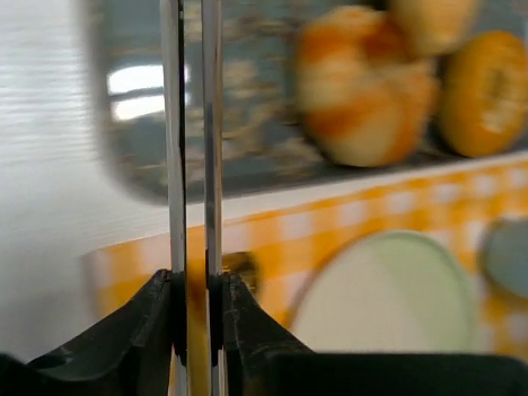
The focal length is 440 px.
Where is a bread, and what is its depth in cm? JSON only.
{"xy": [485, 91], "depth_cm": 34.4}
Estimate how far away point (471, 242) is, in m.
0.406
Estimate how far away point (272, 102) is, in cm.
30.3
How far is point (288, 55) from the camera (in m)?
0.303
